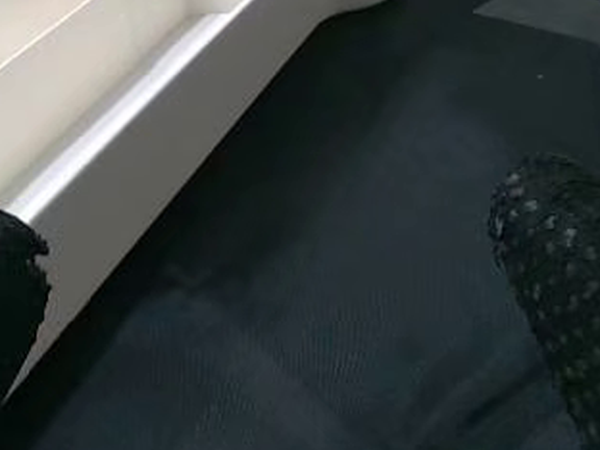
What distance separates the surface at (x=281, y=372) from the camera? 17.6 cm.
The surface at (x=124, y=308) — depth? 19.2 cm.
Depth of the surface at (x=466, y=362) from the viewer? 17.6 cm.
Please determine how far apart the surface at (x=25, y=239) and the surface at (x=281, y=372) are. 9.4 cm.
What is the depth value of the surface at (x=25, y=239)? 9.2 cm.
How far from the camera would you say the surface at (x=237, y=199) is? 21.7 cm.
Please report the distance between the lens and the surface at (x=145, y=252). 20.5 cm.
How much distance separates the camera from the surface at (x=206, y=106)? 22.1 cm.
